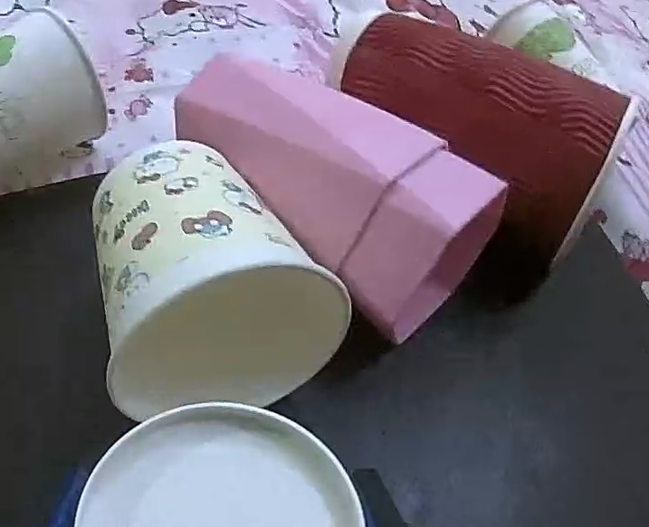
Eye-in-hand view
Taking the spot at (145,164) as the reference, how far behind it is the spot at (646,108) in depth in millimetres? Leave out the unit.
176

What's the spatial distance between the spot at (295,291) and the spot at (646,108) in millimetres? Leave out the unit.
334

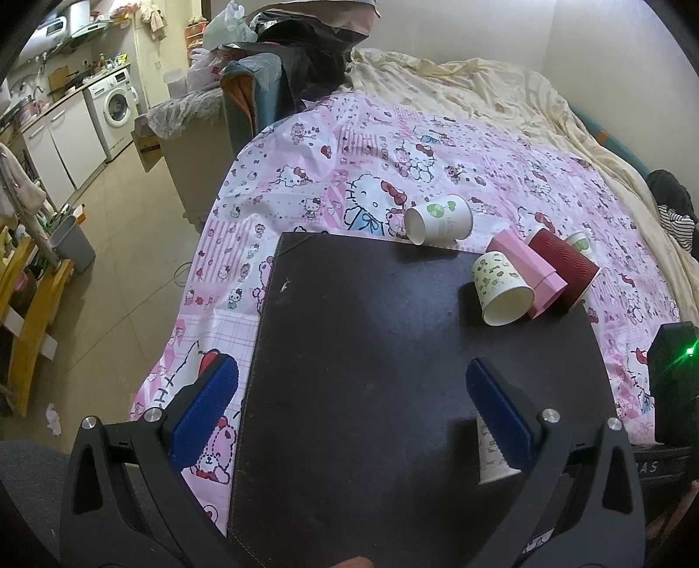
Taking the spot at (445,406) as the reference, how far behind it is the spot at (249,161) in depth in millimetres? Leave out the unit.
173

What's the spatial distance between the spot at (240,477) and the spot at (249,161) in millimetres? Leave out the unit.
447

